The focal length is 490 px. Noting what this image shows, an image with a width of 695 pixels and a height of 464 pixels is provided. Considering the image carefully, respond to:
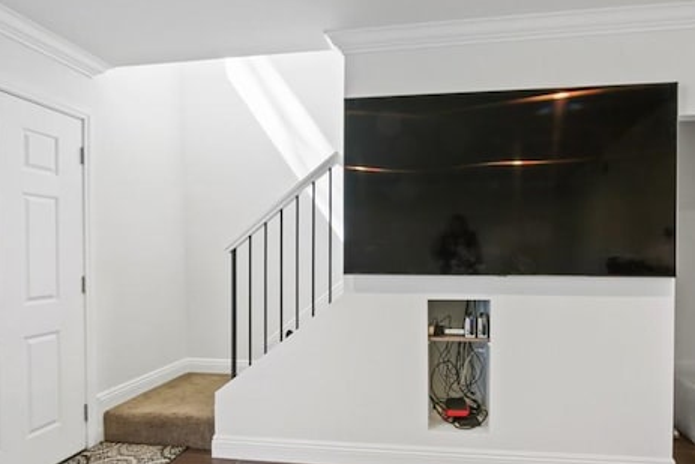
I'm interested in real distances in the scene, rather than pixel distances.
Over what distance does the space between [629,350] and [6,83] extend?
3583 millimetres

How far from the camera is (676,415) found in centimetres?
320

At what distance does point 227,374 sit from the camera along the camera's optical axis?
4.09 meters

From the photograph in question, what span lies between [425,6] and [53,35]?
209 cm

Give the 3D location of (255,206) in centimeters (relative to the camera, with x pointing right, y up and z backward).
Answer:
(-75, 21, -411)

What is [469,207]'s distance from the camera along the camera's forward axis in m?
2.70

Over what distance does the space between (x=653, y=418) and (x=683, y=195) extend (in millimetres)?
1731

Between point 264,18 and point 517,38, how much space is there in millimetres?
1389

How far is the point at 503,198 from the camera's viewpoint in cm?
265

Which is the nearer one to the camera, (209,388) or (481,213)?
(481,213)

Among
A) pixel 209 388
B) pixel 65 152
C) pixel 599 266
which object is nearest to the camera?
pixel 599 266

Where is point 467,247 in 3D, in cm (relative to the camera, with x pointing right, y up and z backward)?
(68, -9, -270)

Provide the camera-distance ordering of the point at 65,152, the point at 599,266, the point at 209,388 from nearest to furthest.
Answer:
the point at 599,266 < the point at 65,152 < the point at 209,388

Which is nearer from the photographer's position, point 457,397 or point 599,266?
point 599,266

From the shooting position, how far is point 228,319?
4.15 metres

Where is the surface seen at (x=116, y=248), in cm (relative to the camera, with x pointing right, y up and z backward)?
(-158, -12, -347)

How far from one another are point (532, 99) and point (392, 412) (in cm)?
194

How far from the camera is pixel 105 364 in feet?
10.9

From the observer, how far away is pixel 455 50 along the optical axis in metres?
2.79

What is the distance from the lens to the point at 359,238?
9.39 feet

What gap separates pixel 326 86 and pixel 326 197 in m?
0.90

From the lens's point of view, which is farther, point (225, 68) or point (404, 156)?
point (225, 68)

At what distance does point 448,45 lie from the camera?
110 inches
